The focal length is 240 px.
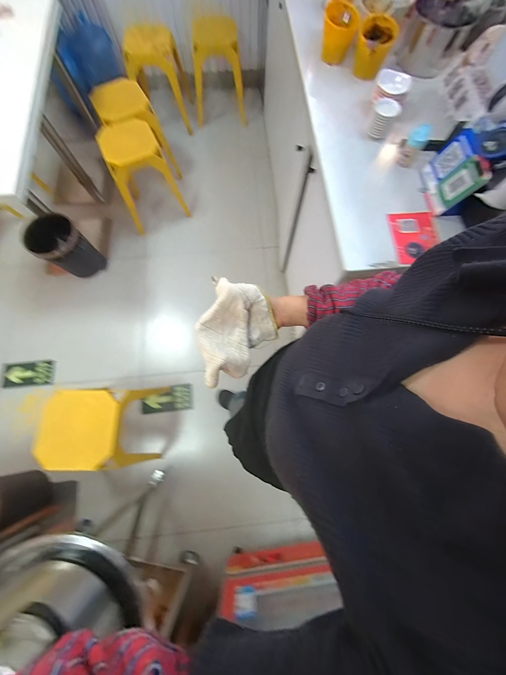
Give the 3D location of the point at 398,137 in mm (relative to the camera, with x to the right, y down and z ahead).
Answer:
(442, -605, 742)

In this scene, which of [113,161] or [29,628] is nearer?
[29,628]

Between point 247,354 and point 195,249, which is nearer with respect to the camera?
point 247,354

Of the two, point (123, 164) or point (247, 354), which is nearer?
point (247, 354)

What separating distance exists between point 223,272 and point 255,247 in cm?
28.0

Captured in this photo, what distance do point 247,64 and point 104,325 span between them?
7.719 ft

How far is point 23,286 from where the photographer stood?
1474 mm

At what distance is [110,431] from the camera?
0.960 meters

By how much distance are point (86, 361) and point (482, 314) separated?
177.1 centimetres

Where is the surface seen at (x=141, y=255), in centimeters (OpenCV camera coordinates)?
(-75.1, -55.4, 165.2)

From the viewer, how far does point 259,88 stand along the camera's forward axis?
6.426 feet

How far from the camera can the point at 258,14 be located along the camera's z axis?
165.4 cm

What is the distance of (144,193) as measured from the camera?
56.28 inches

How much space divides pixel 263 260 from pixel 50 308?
4.557 feet

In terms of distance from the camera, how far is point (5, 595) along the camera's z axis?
61.2 centimetres

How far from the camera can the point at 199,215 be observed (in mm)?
1659

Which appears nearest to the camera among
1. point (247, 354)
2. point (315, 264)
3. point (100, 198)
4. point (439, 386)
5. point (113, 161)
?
point (439, 386)

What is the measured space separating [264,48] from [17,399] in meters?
2.944

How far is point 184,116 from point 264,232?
113.1cm

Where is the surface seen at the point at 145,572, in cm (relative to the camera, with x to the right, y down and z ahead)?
(-44.9, 98.1, 101.9)

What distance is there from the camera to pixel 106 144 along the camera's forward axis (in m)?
1.244

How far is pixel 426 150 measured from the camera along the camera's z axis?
2.436 feet

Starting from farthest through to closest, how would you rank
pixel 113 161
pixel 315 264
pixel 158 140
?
pixel 158 140, pixel 113 161, pixel 315 264
